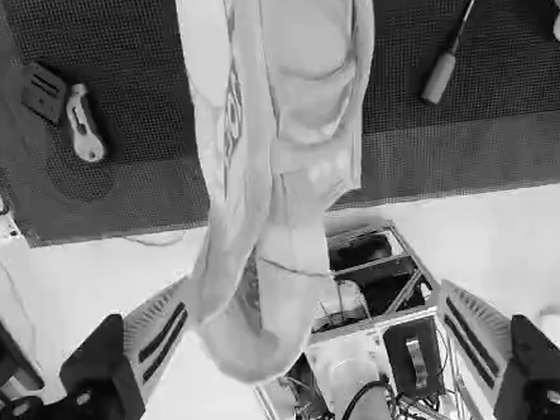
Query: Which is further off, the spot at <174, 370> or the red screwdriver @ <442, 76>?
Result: the spot at <174, 370>
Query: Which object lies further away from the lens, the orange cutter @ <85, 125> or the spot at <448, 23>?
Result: the orange cutter @ <85, 125>
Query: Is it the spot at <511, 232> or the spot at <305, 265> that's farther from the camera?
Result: the spot at <511, 232>
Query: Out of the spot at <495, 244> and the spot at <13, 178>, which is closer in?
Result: the spot at <13, 178>
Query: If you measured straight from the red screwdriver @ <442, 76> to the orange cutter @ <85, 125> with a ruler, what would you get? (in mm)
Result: 492 mm
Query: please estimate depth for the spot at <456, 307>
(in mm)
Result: 145 mm
